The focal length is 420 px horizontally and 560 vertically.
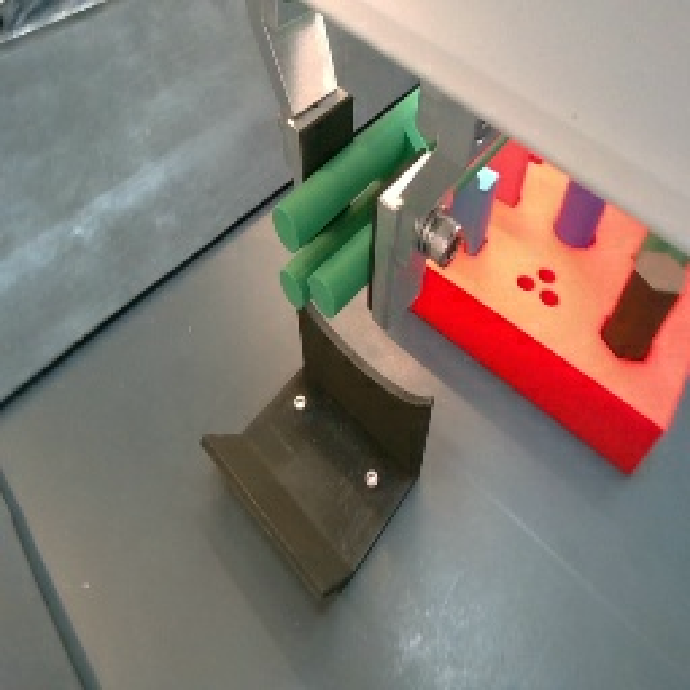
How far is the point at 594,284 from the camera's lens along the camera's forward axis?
1.121 ft

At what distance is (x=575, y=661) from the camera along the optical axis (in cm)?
25.4

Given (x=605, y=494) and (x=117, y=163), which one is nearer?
(x=605, y=494)

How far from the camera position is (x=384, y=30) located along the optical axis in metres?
0.083

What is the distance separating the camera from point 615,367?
300 mm

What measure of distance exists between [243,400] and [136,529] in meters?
0.108

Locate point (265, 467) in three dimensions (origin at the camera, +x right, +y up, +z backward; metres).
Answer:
(-0.054, -0.069, -0.316)

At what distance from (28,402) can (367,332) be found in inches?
11.89

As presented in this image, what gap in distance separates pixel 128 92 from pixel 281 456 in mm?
326

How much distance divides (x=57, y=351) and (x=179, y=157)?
18.8 centimetres

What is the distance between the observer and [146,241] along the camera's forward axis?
16.56 inches

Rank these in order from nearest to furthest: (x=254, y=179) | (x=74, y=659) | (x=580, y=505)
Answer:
(x=74, y=659) < (x=580, y=505) < (x=254, y=179)

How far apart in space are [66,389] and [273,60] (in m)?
0.343

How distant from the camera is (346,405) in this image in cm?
33.7

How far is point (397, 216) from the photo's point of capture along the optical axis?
0.367ft

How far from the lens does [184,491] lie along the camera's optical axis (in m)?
0.317

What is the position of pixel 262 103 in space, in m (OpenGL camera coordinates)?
(-0.088, 0.214, -0.495)

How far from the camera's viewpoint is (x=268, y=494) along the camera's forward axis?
28.8cm

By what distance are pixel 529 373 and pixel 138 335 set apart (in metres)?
0.348

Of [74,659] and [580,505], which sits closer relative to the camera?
[74,659]

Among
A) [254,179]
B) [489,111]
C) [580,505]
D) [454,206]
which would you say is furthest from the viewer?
[254,179]

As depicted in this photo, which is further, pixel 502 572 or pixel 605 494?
pixel 605 494

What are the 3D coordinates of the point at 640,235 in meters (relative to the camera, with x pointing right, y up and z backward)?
(0.269, 0.073, -0.370)
